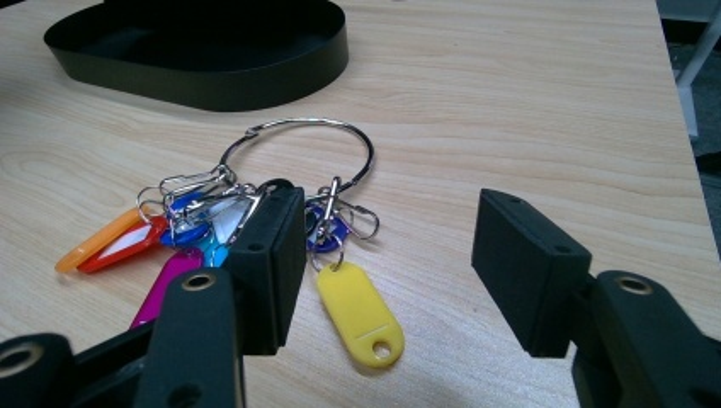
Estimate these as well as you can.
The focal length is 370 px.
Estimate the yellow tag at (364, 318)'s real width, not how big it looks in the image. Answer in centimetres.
1.9 centimetres

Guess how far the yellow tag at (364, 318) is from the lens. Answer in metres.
0.139 metres

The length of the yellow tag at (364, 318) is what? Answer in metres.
0.043 metres

